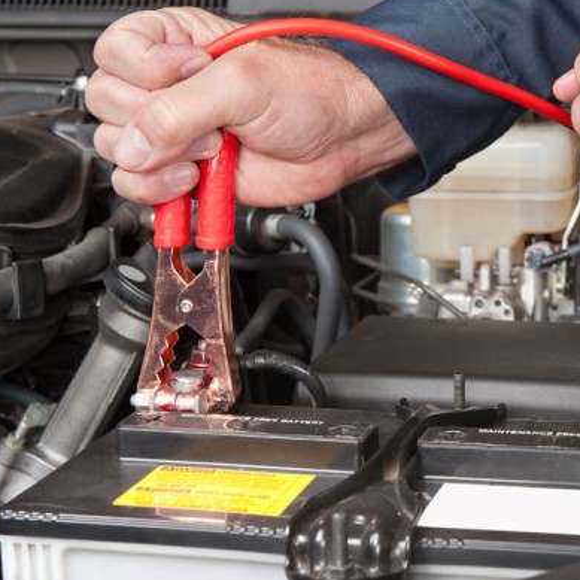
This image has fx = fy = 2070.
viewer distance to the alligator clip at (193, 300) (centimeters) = 93.6
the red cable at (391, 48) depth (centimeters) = 94.1
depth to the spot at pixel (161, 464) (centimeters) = 88.9
